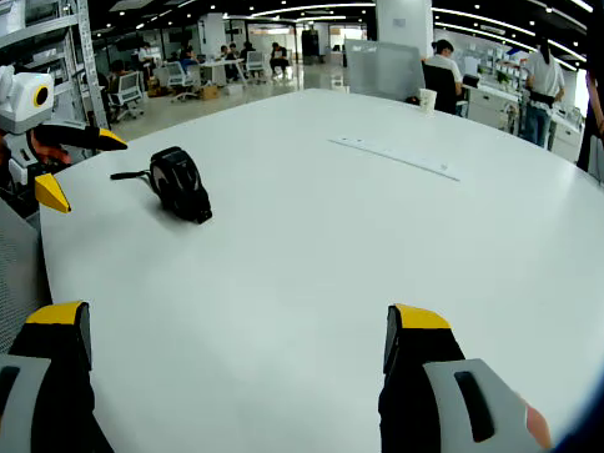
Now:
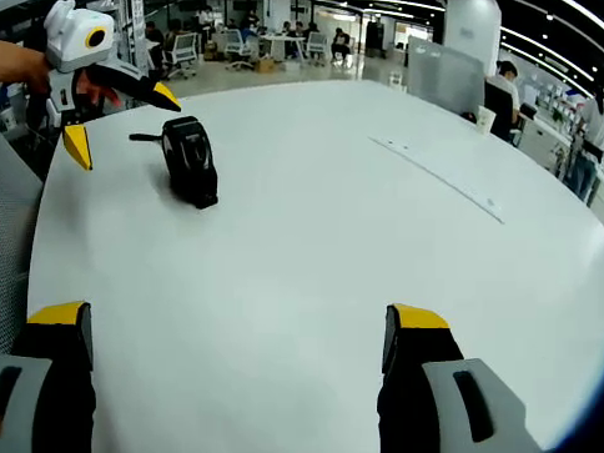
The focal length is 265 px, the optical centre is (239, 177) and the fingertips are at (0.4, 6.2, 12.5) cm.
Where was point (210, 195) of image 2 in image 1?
[205, 211]
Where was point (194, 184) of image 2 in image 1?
[189, 203]
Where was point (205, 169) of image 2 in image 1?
[195, 189]
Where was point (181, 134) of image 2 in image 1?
[171, 162]
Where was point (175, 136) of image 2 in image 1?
[166, 165]
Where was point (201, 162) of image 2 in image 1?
[192, 184]
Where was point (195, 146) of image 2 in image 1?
[186, 170]
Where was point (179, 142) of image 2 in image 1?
[170, 169]
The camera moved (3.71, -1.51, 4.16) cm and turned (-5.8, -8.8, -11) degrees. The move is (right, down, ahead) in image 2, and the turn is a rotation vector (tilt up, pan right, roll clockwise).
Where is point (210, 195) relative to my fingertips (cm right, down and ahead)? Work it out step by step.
Match in image 1: (205, 211)
Lens distortion: small
Corrected for the turn = (205, 211) rotated by (5.8, 8.8, 11) degrees = (243, 181)
Disparity in x = 243 − 210 = 33 px
Pixels from centre = 243 − 239 = 4 px
Depth = (focal length × move right − pixels from centre × move ahead) ÷ disparity = (265 × 3.71 − 4 × 4.16) ÷ 33 = (983.15 − 16.64) ÷ 33 = 966.51 ÷ 33 = 29.3 cm
Right of the camera = (x − centre x) × depth ÷ focal length = (210 − 239) × 29.3 ÷ 265 = -3.2 cm
Down from the camera = (y − centre y) × depth ÷ focal length = (195 − 177) × 29.3 ÷ 265 = 2.0 cm
From the fingertips = (right, down, depth) − fingertips = (-3.2, 2.0, 29.3) − (0.4, 6.2, 12.5) = (-3.6, -4.2, 16.8) cm
Would the fingertips close on that exact spot? no
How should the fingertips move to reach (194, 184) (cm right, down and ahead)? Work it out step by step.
Match in image 1: (189, 203)
Lens distortion: small
Corrected for the turn = (189, 203) rotated by (5.8, 8.8, 11) degrees = (229, 170)
Disparity in x = 229 − 194 = 35 px
Pixels from centre = 229 − 239 = -10 px
Depth = (focal length × move right − pixels from centre × move ahead) ÷ disparity = (265 × 3.71 − (-10) × 4.16) ÷ 35 = (983.15 − (-41.6)) ÷ 35 = 1024.75 ÷ 35 = 29.3 cm
Right of the camera = (x − centre x) × depth ÷ focal length = (194 − 239) × 29.3 ÷ 265 = -5.0 cm
Down from the camera = (y − centre y) × depth ÷ focal length = (184 − 177) × 29.3 ÷ 265 = 0.8 cm
From the fingertips = (right, down, depth) − fingertips = (-5.0, 0.8, 29.3) − (0.4, 6.2, 12.5) = (-5.4, -5.4, 16.8) cm
Would the fingertips close on that exact spot? no
